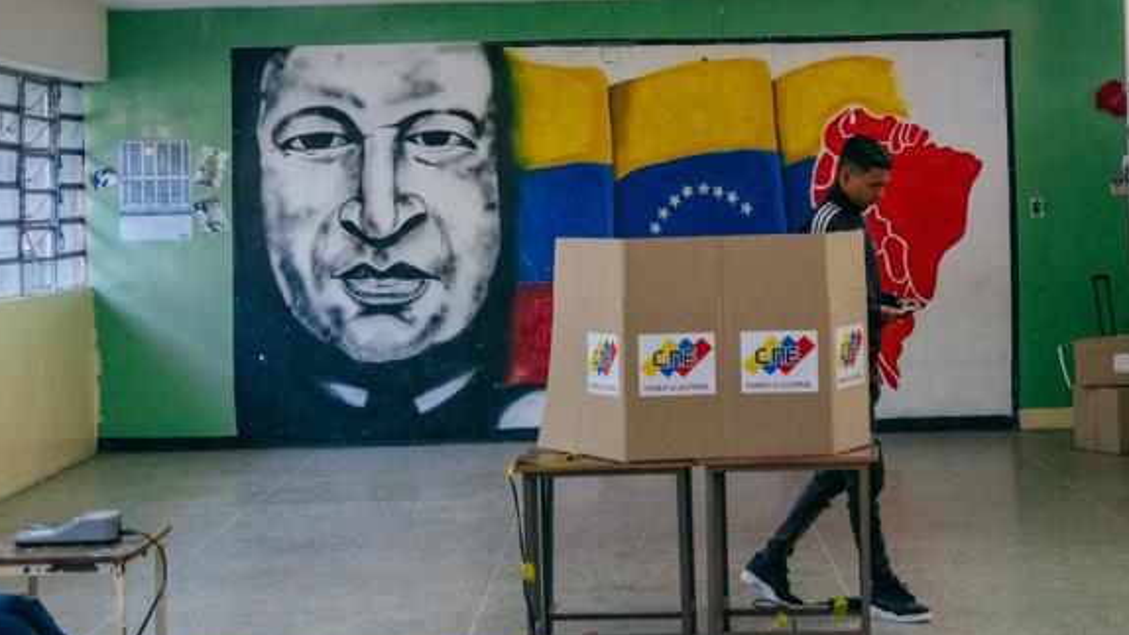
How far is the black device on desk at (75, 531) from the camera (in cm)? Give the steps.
Edge pixels: (14, 535), (123, 527)
Physical span ≈ 26.8 cm
Span in pixels = sqrt((123 - 14)^2 + (535 - 527)^2) = 109 px
Focal length ≈ 1660 px
Depth = focal length * physical span / span in pixels = 1660 * 26.8 / 109 = 408.1 cm
